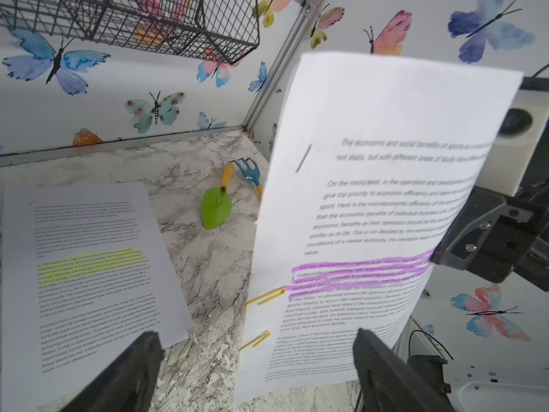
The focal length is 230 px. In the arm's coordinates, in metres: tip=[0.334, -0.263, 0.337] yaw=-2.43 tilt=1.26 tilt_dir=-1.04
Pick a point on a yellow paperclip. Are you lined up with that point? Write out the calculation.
Yellow paperclip: at (264, 335)
Going straight down, the gripper lands at: (134, 408)
Gap right in the picture ≈ 0.050 m
Gap up in the picture ≈ 0.027 m
Picture right, in the arm's axes = (cos(yaw), sin(yaw)) = (cos(-2.43), sin(-2.43)) = (-0.757, -0.653)
Picture up, in the arm's axes = (-sin(yaw), cos(yaw)) = (0.653, -0.757)
Move = gap right × picture right + gap up × picture up = 0.050 × (-0.757, -0.653) + 0.027 × (0.653, -0.757) = (-0.020, -0.053) m
Target = tip + move = (0.334, -0.263) + (-0.020, -0.053) = (0.314, -0.316) m
Length of the move = √((-0.020)² + (-0.053)²) = 0.057 m
Lined up (within 0.02 m)? 0.057 ≥ 0.02, so no
